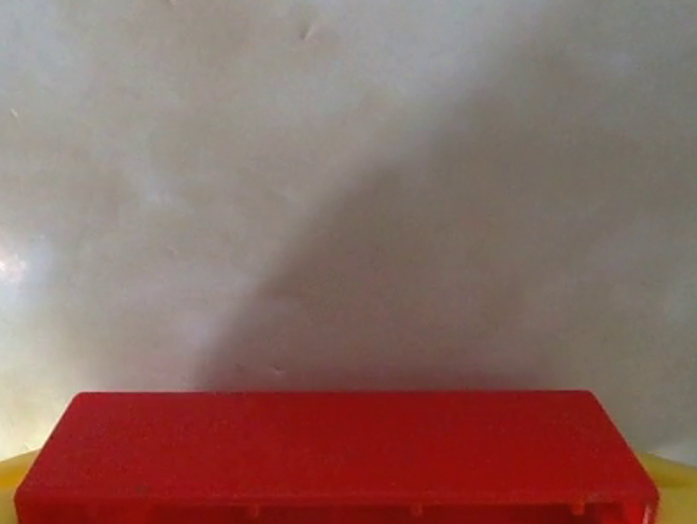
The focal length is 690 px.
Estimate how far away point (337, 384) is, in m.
0.094
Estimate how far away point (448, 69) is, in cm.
8.1
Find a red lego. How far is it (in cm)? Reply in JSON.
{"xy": [183, 514], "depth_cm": 7.6}
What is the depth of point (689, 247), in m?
0.088
